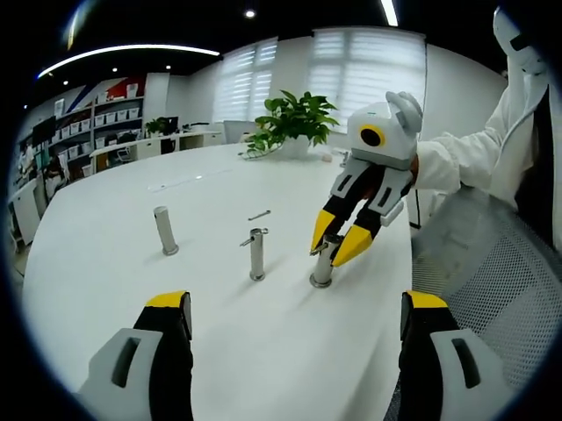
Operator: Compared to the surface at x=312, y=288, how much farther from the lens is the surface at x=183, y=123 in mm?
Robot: Around 4066 millimeters.
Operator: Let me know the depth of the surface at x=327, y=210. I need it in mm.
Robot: Around 204 millimeters.
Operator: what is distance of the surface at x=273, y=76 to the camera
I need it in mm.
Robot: Around 2498 millimeters.
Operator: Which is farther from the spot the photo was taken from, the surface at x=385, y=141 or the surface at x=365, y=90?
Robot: The surface at x=365, y=90.
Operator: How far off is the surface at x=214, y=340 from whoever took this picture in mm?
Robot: Around 126 millimeters.
